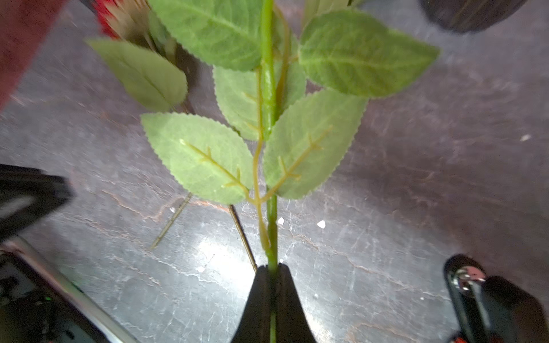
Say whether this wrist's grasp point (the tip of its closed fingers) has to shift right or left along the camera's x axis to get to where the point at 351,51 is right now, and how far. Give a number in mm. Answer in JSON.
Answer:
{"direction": "right", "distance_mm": 30}

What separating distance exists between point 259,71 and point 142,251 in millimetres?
276

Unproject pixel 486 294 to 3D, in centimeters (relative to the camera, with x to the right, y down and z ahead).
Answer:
(18.8, 10.3, 16.8)

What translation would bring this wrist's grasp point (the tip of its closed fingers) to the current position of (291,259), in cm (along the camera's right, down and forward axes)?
(2.4, 5.1, 13.4)

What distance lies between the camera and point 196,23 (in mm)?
74

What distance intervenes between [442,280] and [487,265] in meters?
0.048

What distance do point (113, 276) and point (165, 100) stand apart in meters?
0.226

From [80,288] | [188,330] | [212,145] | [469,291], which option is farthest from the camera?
[80,288]

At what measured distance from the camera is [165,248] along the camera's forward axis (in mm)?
250

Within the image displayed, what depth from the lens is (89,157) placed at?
27.8cm

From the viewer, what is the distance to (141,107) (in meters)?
0.277

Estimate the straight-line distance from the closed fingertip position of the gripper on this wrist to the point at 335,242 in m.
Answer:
0.154

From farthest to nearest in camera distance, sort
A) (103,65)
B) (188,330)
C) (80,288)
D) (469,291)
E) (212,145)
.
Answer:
(103,65) > (80,288) > (188,330) > (469,291) > (212,145)

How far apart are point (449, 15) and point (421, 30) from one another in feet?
0.085

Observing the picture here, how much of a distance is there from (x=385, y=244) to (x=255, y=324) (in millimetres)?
212

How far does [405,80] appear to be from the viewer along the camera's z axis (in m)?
0.073

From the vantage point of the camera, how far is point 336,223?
0.749 ft

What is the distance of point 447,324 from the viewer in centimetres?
20.4

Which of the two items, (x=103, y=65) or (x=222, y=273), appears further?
(x=103, y=65)

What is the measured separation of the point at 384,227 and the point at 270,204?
196mm

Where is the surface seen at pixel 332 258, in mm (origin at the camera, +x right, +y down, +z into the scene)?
(72, 99, 225)

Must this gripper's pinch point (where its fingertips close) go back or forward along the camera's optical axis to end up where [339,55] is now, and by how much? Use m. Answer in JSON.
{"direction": "back", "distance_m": 0.021}

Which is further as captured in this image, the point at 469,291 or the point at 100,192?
the point at 100,192

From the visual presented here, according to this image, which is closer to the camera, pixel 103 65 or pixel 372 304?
pixel 372 304

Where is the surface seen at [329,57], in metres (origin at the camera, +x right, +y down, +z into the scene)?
(0.023, -0.040, 0.074)

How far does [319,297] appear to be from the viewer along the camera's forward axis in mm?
222

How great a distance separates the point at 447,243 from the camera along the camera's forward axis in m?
0.212
